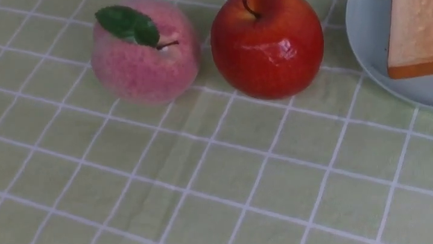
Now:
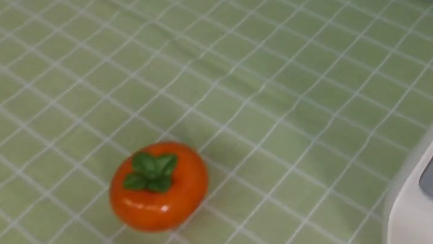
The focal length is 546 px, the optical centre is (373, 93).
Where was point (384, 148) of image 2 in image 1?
out of view
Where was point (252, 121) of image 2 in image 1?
out of view
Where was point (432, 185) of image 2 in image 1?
out of view
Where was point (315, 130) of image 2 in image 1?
out of view
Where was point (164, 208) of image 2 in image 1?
out of view
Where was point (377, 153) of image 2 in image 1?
out of view
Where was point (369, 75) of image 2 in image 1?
out of view
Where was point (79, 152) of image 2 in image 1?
out of view
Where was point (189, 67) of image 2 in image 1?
out of view
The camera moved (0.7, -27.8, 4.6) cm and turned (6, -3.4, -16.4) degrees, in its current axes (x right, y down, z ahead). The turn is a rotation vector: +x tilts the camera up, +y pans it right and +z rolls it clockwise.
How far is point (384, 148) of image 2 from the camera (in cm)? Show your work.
In image 1: out of view, so can't triangulate
Estimated depth ≈ 58.0 cm
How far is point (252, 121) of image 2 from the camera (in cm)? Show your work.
In image 1: out of view, so can't triangulate
Estimated depth ≈ 61.3 cm
